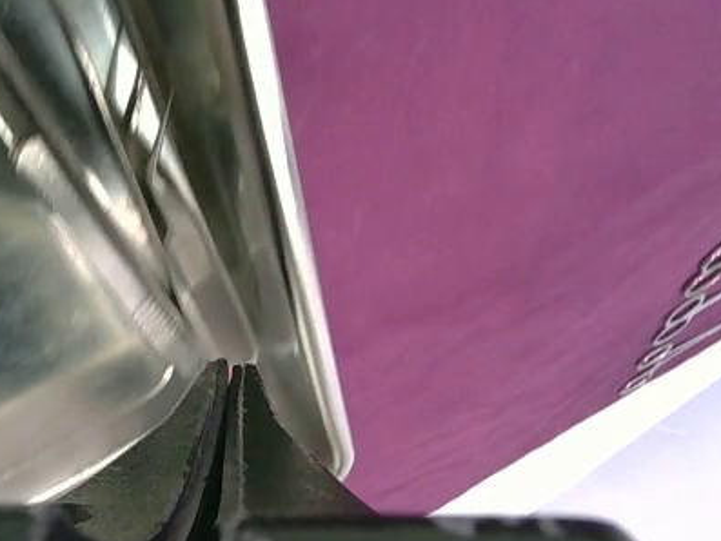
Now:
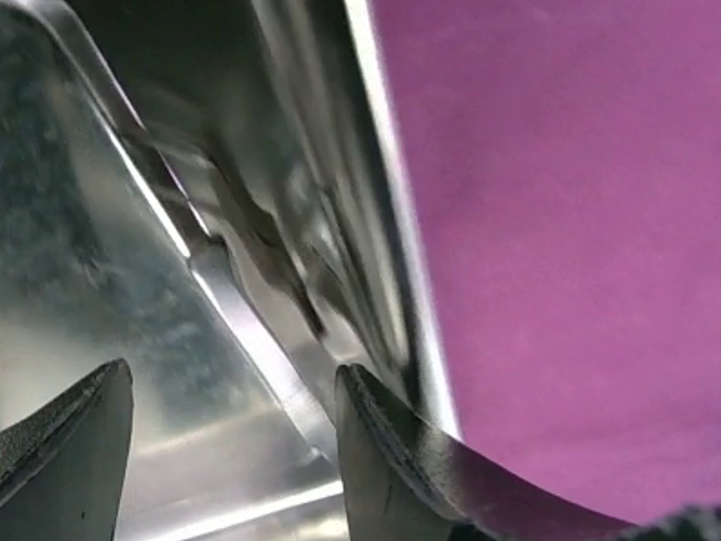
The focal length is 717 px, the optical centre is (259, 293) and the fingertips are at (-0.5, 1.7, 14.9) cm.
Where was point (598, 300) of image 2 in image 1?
[419, 167]
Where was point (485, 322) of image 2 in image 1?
[327, 200]
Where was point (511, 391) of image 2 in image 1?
[354, 274]
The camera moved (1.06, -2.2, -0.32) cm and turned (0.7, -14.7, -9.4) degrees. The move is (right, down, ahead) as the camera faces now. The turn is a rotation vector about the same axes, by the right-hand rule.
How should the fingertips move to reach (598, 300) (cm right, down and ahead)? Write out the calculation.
In image 1: (419, 167)
Lens distortion: small
Corrected for the turn = (419, 167) rotated by (-0.7, 14.7, 9.4) degrees = (648, 210)
Parallax in y = 210 - 300 = -90 px
Pixels from centre = 210 - 293 = -83 px
Depth = (focal length * move down - pixels from centre * move ahead) / parallax = (717 * (-2.2) - (-83) * (-0.32)) / (-90) = (-1577.4 - 26.56) / (-90) = -1603.96 / (-90) = 17.8 cm
Right of the camera = (x - centre x) * depth / focal length = (598 - 259) * 17.8 / 717 = 8.4 cm
Down from the camera = (y - centre y) * depth / focal length = (300 - 293) * 17.8 / 717 = 0.2 cm
From the fingertips = (right, down, depth) - fingertips = (8.4, 0.2, 17.8) - (-0.5, 1.7, 14.9) = (8.9, -1.5, 2.9) cm
Would closing now pinch that exact spot? no
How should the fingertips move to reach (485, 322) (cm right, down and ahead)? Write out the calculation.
In image 1: (327, 200)
Lens distortion: small
Corrected for the turn = (327, 200) rotated by (-0.7, 14.7, 9.4) degrees = (535, 232)
Parallax in y = 232 - 322 = -90 px
Pixels from centre = 232 - 293 = -61 px
Depth = (focal length * move down - pixels from centre * move ahead) / parallax = (717 * (-2.2) - (-61) * (-0.32)) / (-90) = (-1577.4 - 19.52) / (-90) = -1596.92 / (-90) = 17.7 cm
Right of the camera = (x - centre x) * depth / focal length = (485 - 259) * 17.7 / 717 = 5.6 cm
Down from the camera = (y - centre y) * depth / focal length = (322 - 293) * 17.7 / 717 = 0.7 cm
From the fingertips = (right, down, depth) - fingertips = (5.6, 0.7, 17.7) - (-0.5, 1.7, 14.9) = (6.1, -1.0, 2.8) cm
Would closing now pinch that exact spot? no
